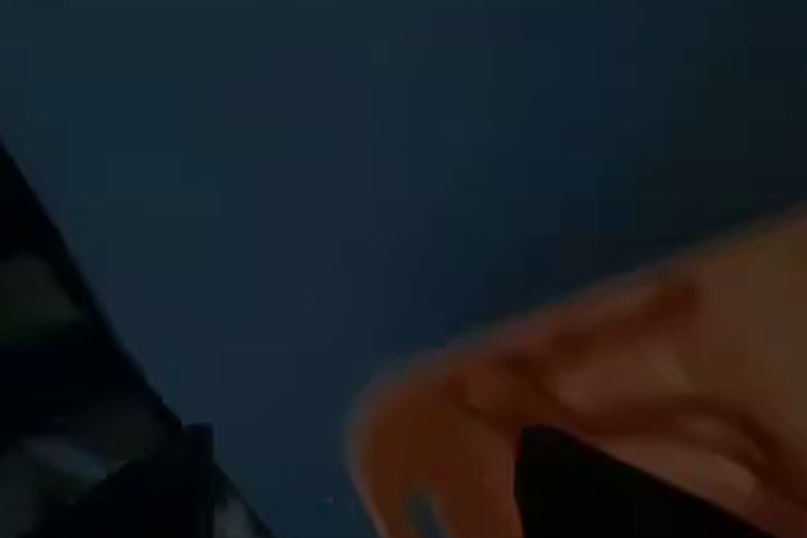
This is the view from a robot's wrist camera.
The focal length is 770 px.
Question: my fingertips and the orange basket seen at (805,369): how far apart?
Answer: Around 149 mm to the orange basket seen at (805,369).

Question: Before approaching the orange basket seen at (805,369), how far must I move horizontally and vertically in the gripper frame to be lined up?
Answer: The in-plane displacement from the gripper axis to the orange basket seen at (805,369) amounts to 120 mm to the right and 24 mm down.

